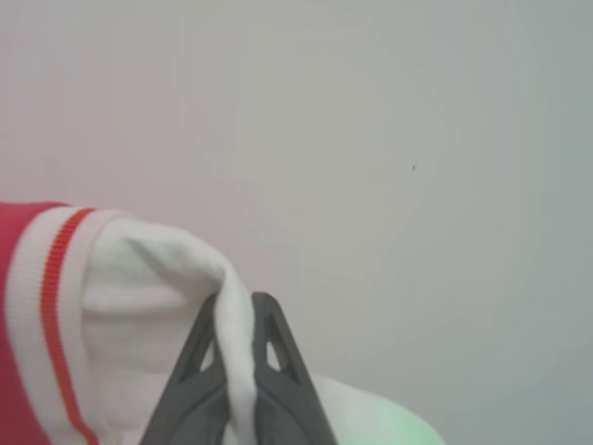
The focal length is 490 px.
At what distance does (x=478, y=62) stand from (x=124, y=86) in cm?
18.8

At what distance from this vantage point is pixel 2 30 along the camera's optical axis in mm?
242

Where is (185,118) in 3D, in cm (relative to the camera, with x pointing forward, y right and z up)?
(26.1, -6.0, 5.6)

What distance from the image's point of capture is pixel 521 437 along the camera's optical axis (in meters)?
0.278

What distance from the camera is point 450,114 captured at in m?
0.276

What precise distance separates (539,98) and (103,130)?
0.767ft

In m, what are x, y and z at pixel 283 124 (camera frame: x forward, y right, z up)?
(0.266, -0.008, 0.053)

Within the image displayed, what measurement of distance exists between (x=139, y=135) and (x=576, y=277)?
0.833ft

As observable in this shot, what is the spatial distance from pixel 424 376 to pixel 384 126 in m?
0.135

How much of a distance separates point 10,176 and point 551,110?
0.966 ft

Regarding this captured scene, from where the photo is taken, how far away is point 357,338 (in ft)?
0.884

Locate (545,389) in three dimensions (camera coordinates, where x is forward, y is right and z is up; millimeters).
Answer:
(277, 131, -89)

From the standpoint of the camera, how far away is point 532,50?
0.271 m

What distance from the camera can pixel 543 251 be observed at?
29.2 centimetres

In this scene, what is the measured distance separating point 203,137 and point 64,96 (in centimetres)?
7.8

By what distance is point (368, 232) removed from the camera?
0.276 m

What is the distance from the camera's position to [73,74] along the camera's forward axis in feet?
0.819

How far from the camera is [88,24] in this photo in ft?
0.806
